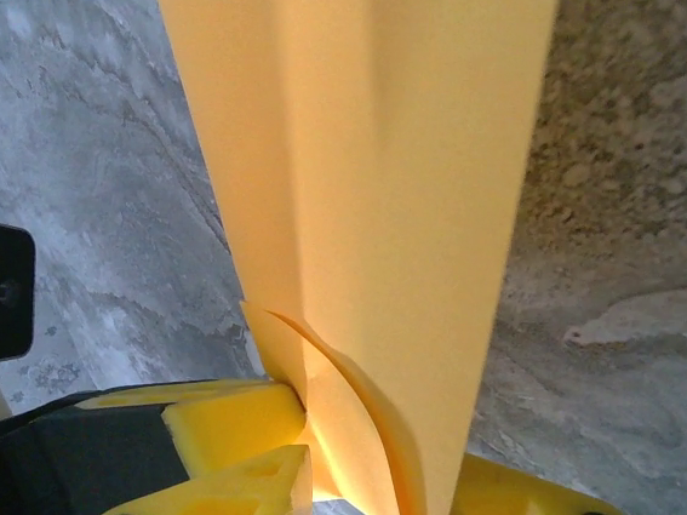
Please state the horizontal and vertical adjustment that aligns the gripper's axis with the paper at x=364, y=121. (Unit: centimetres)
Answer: 0.1cm right and 6.4cm up
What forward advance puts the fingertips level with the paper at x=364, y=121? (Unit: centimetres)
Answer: 0.8cm
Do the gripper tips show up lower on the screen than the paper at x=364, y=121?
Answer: yes
